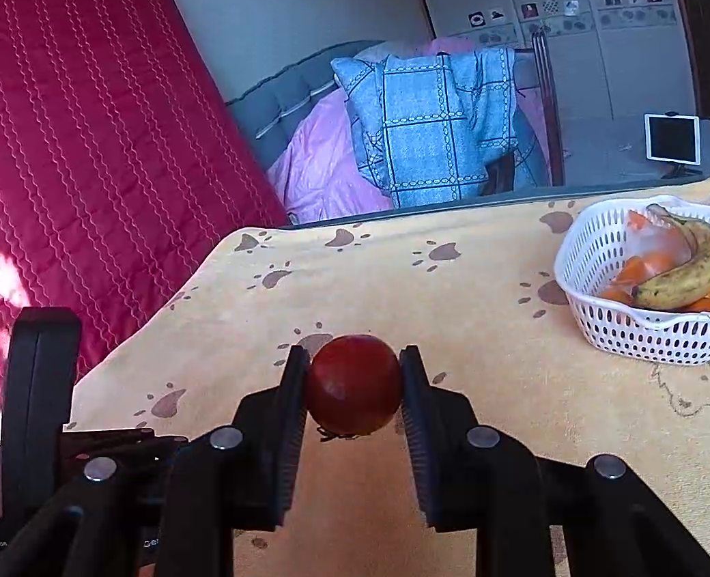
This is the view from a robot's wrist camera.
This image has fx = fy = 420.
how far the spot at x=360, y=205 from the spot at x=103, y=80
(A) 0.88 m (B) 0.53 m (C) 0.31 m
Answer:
A
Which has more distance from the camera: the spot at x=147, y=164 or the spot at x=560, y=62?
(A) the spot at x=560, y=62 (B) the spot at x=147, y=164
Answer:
A
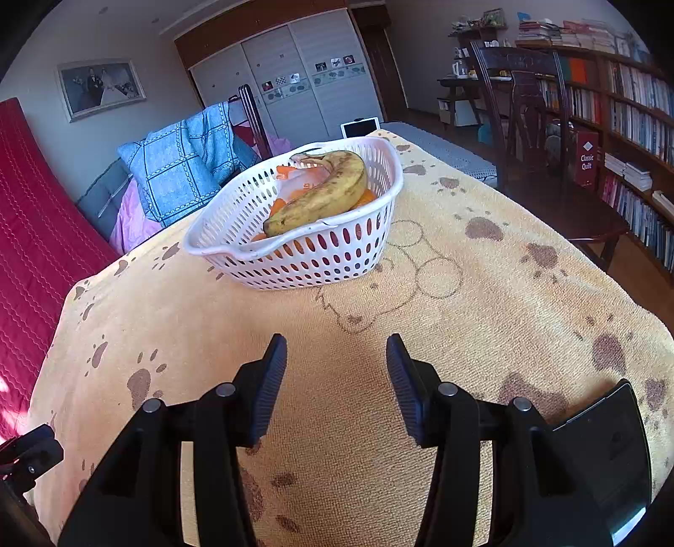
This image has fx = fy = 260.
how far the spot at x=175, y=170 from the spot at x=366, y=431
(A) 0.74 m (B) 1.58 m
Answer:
A
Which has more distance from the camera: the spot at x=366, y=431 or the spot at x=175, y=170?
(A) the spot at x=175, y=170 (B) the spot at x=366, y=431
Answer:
A
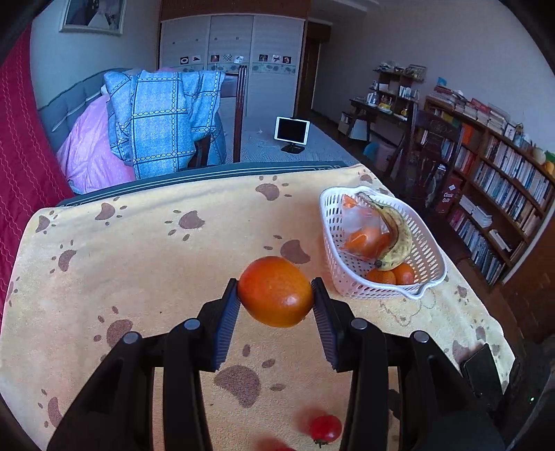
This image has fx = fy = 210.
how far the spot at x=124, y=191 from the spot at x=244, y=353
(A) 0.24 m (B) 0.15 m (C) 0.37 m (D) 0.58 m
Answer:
C
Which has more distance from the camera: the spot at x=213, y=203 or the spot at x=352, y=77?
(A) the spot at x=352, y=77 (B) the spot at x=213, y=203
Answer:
A
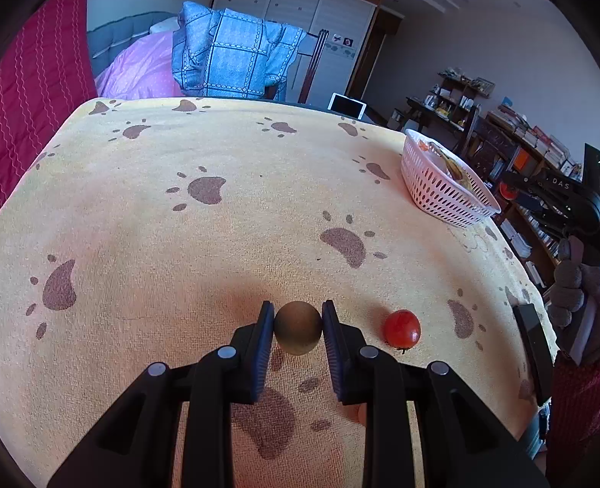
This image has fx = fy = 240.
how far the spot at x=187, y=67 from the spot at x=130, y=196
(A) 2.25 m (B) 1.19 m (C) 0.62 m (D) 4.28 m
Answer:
C
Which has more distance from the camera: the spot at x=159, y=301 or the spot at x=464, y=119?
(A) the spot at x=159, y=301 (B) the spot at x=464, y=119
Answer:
B
